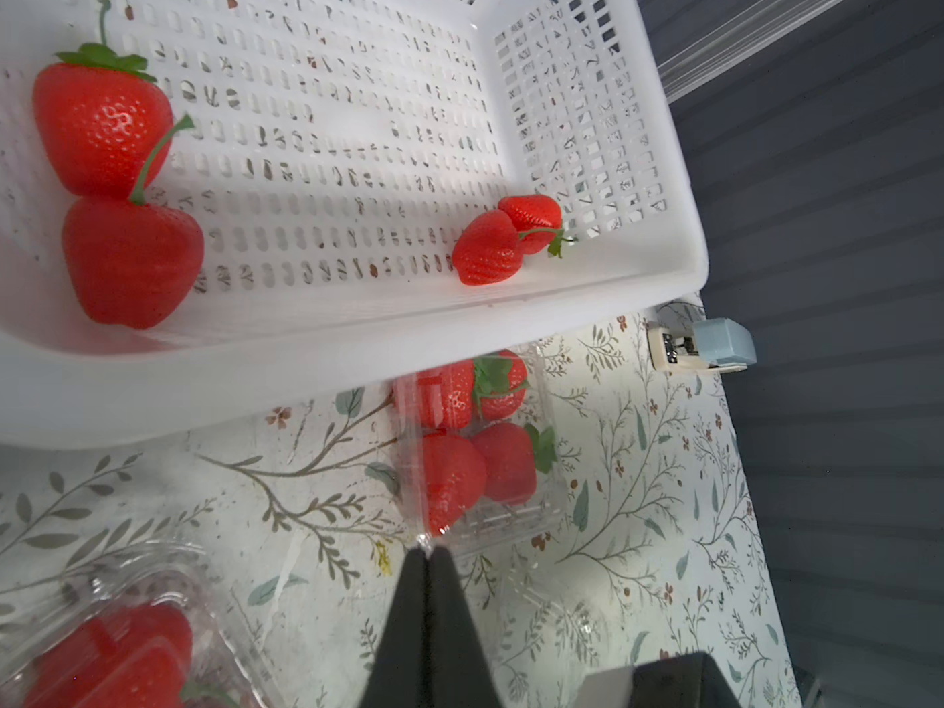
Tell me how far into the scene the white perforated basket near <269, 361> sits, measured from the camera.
9.4 centimetres

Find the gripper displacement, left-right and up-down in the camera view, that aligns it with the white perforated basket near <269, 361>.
Left: 3.2 centimetres / up: 3.8 centimetres

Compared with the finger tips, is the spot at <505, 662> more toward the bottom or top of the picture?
Bottom

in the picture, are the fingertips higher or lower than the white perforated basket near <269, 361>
Lower

